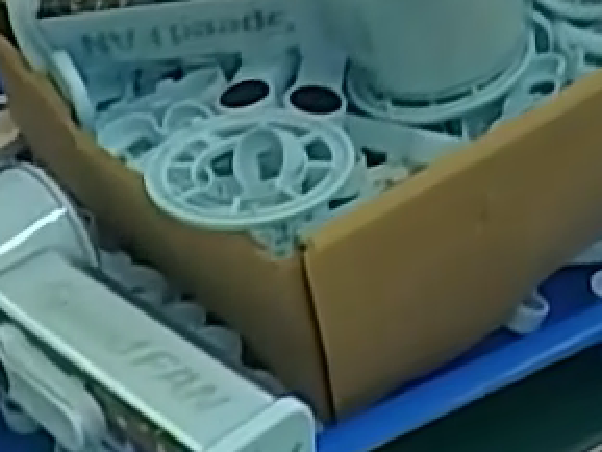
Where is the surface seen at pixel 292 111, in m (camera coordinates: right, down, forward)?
(-0.002, -0.034, 0.355)

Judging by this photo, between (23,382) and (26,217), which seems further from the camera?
(26,217)

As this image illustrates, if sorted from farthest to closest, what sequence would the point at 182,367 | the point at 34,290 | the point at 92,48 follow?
the point at 92,48 → the point at 34,290 → the point at 182,367

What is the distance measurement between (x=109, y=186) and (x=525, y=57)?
13.2cm

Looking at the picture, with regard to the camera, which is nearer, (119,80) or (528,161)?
(528,161)

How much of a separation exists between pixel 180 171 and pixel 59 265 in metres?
0.04

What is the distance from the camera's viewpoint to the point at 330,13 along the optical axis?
357mm

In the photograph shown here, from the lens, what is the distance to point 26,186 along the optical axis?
36.7 cm

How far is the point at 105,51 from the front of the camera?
385 millimetres

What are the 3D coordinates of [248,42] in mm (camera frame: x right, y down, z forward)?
(-16, -57, 374)

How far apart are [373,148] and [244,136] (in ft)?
0.13

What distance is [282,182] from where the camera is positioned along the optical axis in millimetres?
332

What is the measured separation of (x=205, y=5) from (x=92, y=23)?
3.9cm

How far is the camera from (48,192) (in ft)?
1.20

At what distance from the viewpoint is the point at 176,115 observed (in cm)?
36.7

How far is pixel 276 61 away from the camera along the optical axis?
373 millimetres

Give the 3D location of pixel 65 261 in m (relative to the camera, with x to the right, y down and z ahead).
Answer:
(-0.068, 0.010, 0.348)

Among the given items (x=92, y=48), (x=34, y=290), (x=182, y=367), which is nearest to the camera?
(x=182, y=367)

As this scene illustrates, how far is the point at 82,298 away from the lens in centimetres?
33.5

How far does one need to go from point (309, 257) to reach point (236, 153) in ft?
0.18

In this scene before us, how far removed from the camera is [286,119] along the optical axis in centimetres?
35.4

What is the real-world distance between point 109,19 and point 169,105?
32 mm

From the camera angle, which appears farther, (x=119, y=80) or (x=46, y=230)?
(x=119, y=80)
